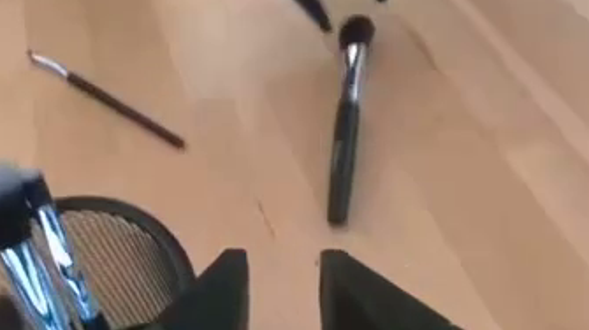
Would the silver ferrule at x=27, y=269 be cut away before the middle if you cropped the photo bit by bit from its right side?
no

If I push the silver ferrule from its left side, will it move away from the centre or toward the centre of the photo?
toward the centre

